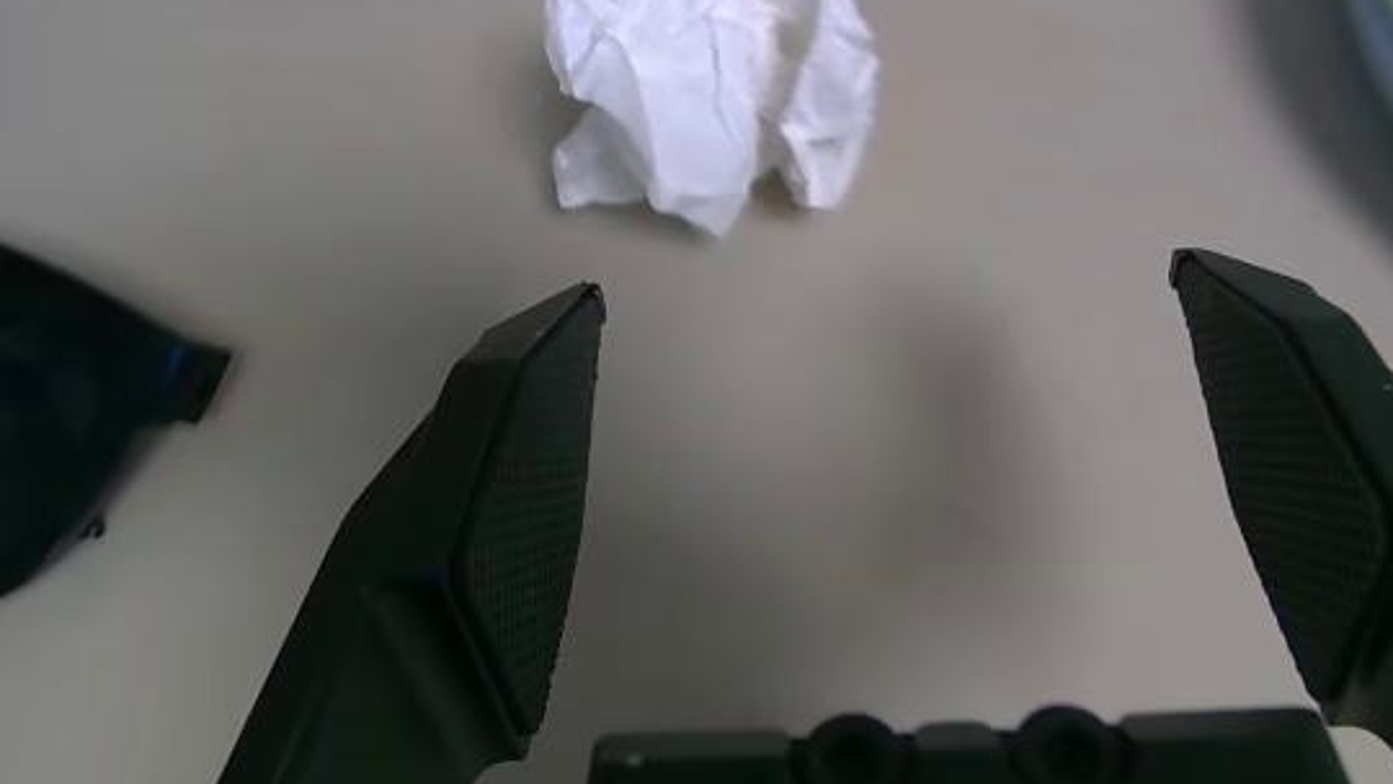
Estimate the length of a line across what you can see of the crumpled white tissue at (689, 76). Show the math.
True size ~ 5.4 cm
Edge pixels: (555, 76), (878, 76)
Size in the image = 878 - 555 = 323 px
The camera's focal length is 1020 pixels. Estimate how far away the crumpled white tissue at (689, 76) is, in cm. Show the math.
Distance from the camera = focal length * true size / size in the image = 1020 * 5.4 / 323 = 17.1 cm
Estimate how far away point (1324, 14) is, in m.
0.22
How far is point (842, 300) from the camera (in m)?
0.18
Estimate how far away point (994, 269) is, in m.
0.18
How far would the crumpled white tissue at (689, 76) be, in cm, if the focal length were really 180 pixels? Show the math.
Distance from the camera = focal length * true size / size in the image = 180 * 5.4 / 323 = 3.0 cm
